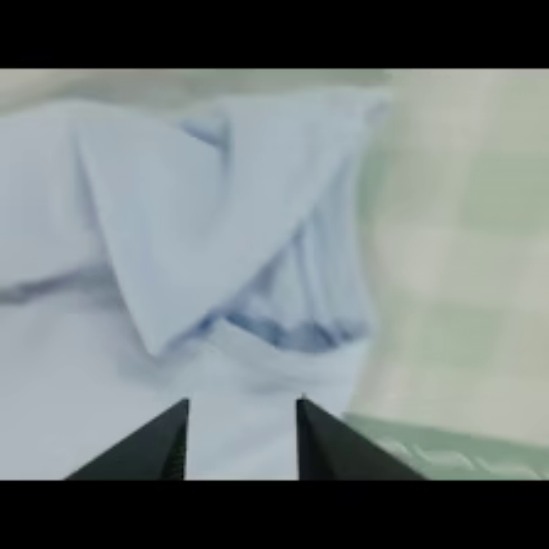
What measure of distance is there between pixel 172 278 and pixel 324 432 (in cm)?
19.5

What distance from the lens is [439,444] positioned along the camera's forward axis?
333mm

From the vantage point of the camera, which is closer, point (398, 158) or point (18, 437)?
point (398, 158)

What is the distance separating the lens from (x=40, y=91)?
0.33m

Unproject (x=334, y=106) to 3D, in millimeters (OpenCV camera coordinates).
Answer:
(49, -100, 284)

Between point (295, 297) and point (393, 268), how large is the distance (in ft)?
0.19

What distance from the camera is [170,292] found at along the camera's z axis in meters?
0.34

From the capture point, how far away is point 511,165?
0.888 ft

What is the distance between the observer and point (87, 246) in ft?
1.13

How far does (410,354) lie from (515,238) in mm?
82

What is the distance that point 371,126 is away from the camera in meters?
0.28

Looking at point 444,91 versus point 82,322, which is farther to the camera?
point 82,322

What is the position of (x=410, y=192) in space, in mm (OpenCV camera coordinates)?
(88, -58, 288)

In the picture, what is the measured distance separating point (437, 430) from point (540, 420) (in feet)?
0.18

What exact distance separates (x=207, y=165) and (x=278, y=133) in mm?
44

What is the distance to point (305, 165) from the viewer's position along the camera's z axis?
0.30 m

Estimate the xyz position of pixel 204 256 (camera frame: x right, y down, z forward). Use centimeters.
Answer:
(-2.0, -2.9, 32.9)

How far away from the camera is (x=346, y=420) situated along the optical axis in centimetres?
34.3

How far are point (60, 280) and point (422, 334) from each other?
0.22m

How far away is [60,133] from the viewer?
32.9cm
